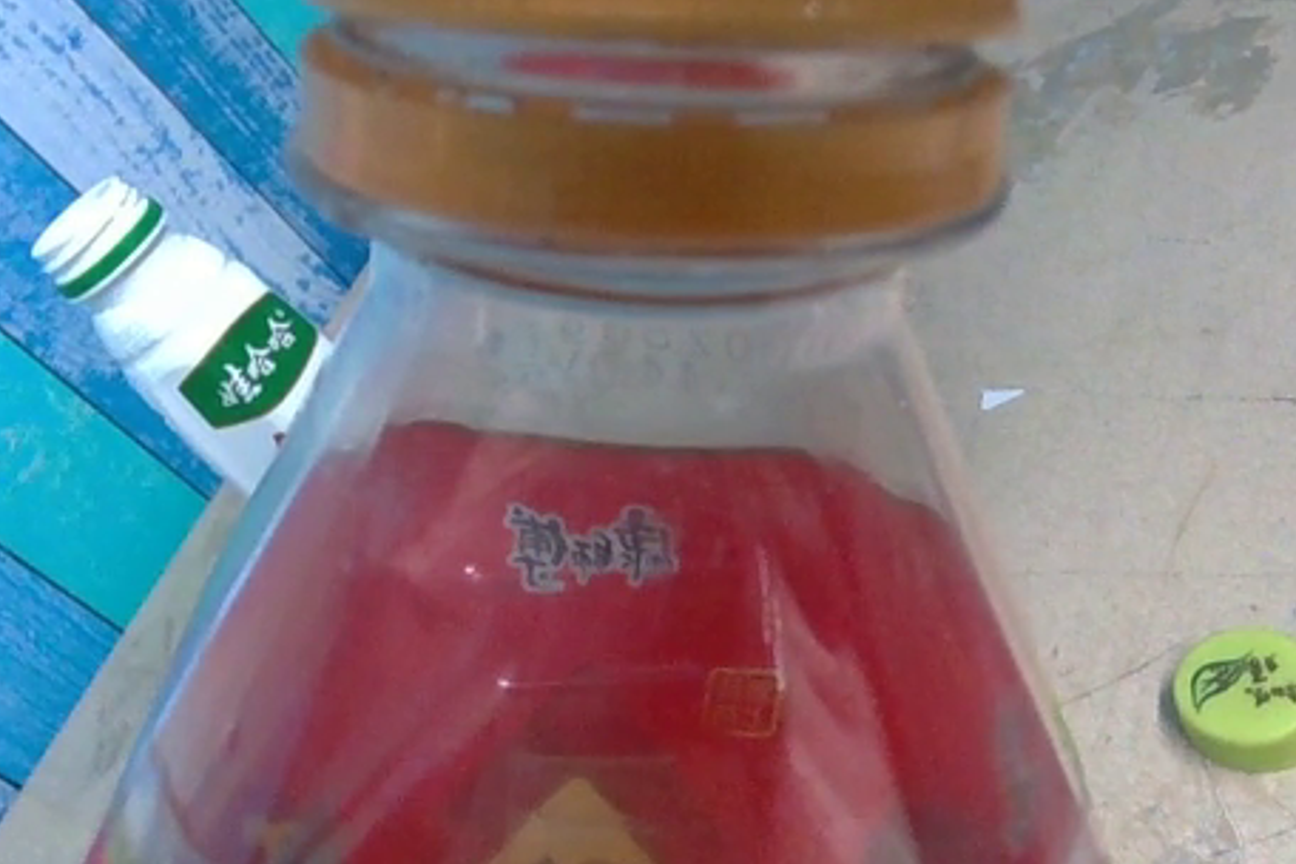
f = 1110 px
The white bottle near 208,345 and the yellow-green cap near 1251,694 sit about 0.293 meters from each other.
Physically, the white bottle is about 0.091 meters in length.
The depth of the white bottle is 0.340 meters.
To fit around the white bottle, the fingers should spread 0.050 meters.
